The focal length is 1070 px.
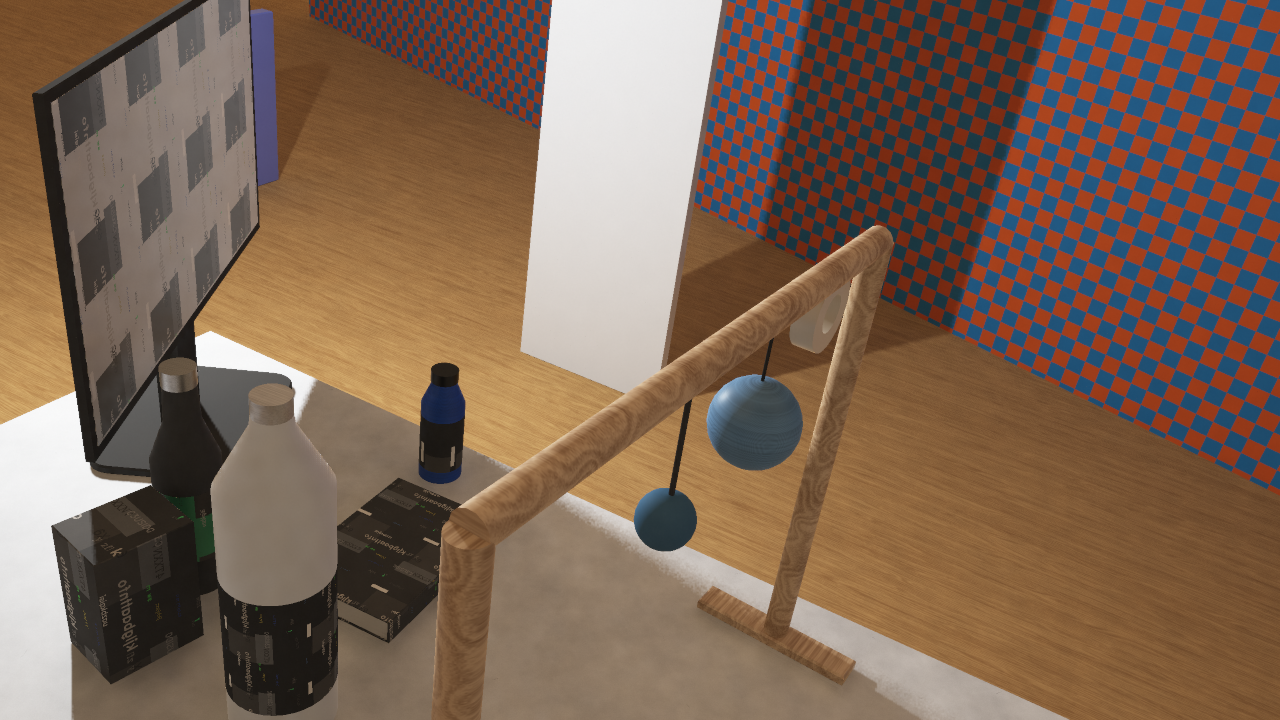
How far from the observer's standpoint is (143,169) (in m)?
0.980

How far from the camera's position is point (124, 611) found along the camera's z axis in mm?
875

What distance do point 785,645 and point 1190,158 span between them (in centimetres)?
225.6

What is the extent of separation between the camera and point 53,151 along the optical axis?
80.2cm

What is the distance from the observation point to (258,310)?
9.513 feet

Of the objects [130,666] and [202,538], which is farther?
[202,538]

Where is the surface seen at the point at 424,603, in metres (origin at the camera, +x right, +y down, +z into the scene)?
(-0.205, 0.232, 1.019)

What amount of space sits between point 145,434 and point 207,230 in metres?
0.236

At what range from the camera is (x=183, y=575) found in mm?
908

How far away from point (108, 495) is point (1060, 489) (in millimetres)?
2238

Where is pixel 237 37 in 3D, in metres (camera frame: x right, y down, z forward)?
(-0.459, -0.368, 1.221)

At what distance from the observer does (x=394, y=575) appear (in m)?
1.020

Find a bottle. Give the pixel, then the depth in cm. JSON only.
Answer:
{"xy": [277, 567], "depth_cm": 77.0}

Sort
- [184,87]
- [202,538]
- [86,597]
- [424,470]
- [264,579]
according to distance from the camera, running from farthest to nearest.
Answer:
1. [424,470]
2. [184,87]
3. [202,538]
4. [86,597]
5. [264,579]

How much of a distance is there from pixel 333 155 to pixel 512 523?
3759 mm

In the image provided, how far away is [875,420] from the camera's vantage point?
111.53 inches

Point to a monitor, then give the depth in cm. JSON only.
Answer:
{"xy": [151, 218], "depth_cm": 101.2}

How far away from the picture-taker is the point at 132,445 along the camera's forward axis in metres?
1.163

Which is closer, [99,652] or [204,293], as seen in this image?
[99,652]
